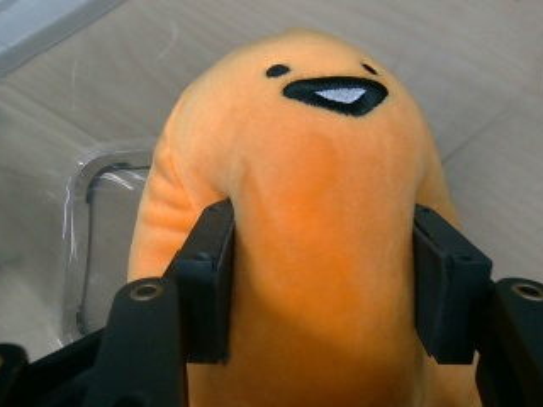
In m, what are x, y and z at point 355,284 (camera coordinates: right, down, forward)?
(0.018, 0.017, 0.079)

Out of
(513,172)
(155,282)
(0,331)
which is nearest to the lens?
(155,282)

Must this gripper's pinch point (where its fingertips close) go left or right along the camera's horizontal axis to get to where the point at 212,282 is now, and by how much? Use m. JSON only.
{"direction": "left", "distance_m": 0.024}

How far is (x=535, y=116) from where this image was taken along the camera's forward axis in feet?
0.61

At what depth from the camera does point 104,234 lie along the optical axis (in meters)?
0.22

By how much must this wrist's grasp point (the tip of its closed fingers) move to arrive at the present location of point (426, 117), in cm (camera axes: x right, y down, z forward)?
(7.1, -5.3, 8.4)

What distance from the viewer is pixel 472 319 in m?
0.07

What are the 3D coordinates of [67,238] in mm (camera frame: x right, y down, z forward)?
(-120, 20, 220)

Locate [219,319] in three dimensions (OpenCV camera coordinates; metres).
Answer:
(-0.010, 0.024, 0.076)

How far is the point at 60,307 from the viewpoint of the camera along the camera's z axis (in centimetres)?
21.4

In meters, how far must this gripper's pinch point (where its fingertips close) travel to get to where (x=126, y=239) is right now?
0.14

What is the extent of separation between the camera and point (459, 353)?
75mm

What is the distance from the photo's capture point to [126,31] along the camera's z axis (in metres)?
0.23

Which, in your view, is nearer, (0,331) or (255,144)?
(255,144)

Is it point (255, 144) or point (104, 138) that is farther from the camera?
point (104, 138)

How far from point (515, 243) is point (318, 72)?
6.00 inches

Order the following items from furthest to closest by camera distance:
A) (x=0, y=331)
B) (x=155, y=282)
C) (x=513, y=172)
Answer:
1. (x=0, y=331)
2. (x=513, y=172)
3. (x=155, y=282)

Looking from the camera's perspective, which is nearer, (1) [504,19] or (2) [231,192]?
(2) [231,192]

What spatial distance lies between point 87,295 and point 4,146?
111 millimetres

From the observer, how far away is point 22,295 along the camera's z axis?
0.719ft

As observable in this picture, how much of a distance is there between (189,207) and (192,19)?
16.2 cm

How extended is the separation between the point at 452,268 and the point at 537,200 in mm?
149

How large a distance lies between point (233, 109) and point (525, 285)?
7.4 centimetres

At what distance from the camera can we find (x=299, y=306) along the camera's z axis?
0.08 metres

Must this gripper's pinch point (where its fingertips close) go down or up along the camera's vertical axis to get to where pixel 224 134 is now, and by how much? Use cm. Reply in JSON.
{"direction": "up", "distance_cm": 2.4}

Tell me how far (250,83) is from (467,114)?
0.15 m

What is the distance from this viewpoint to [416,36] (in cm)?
20.3
